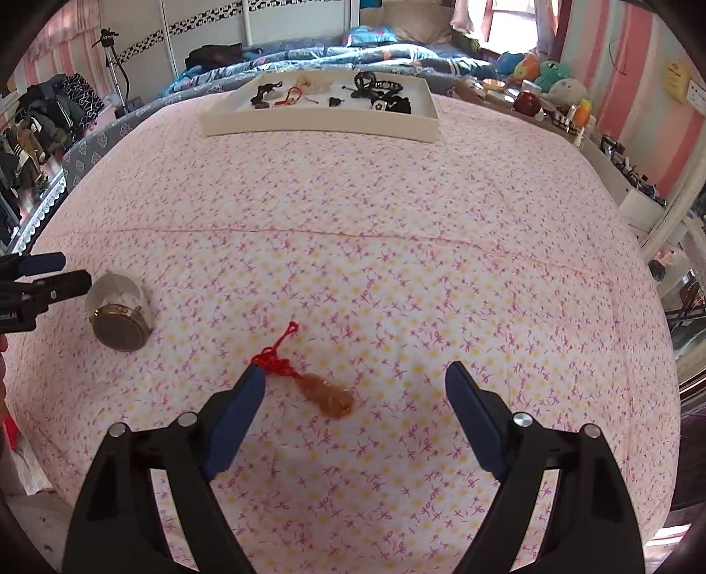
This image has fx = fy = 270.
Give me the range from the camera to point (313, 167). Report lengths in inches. ~10.1 inches
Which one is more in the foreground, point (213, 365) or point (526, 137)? Point (213, 365)
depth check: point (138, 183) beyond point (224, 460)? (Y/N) Y
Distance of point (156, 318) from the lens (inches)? ~6.5 inches
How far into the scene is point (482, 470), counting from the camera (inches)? ~4.7 inches
